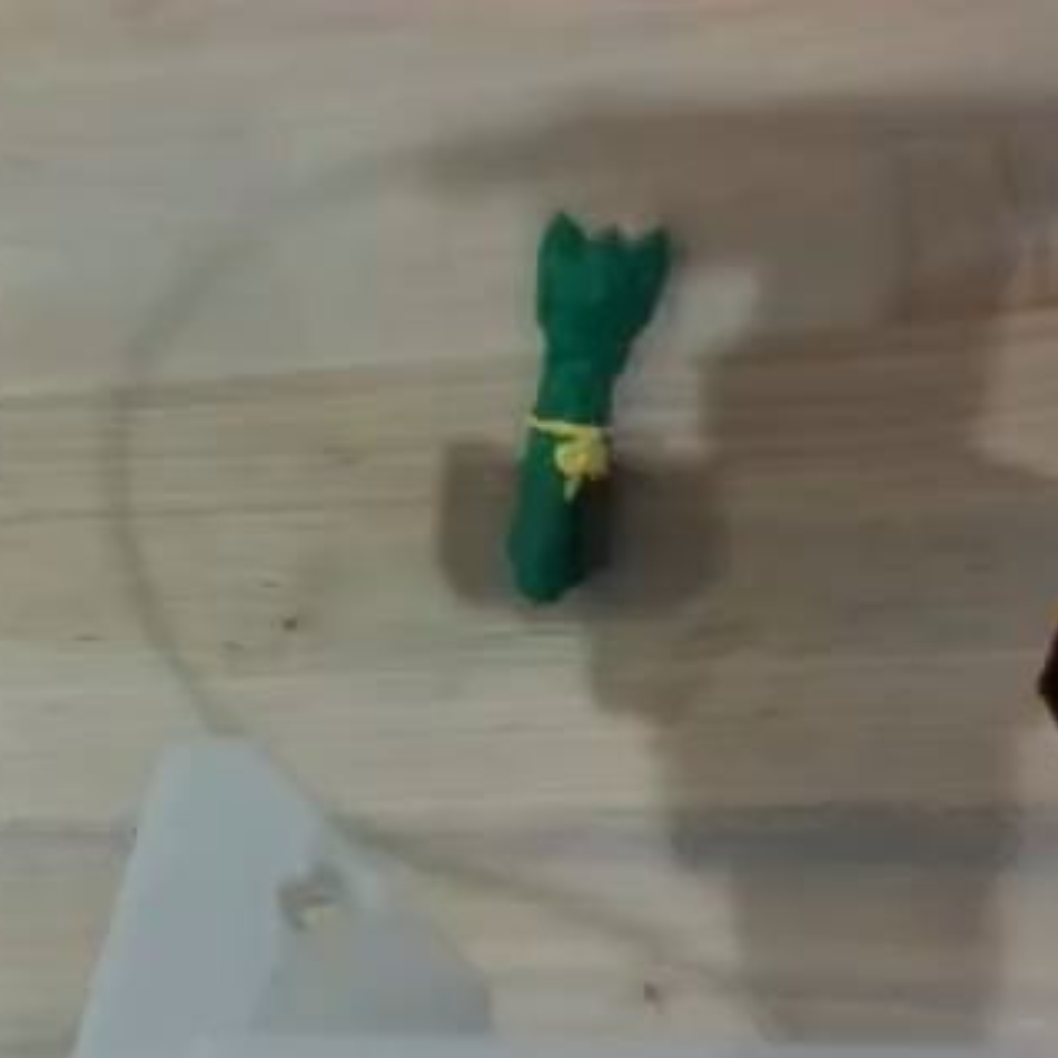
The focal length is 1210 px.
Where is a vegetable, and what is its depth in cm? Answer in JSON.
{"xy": [579, 408], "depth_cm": 32.2}
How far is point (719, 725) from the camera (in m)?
0.355
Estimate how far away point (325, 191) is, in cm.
34.1
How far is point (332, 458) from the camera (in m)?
0.357
